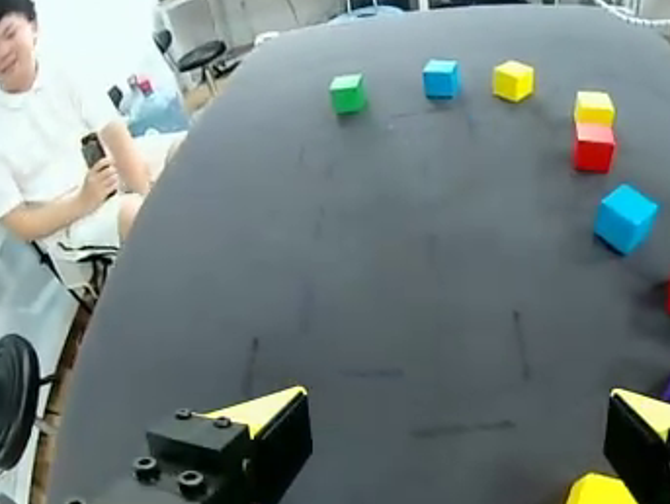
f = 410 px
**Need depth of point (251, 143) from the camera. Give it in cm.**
approximately 43.3 cm

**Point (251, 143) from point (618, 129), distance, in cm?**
approximately 37.5 cm

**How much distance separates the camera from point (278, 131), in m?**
approximately 0.433 m

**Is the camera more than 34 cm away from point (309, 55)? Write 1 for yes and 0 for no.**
1

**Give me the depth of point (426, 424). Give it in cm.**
approximately 19.8 cm

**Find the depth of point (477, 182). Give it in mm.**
approximately 304 mm

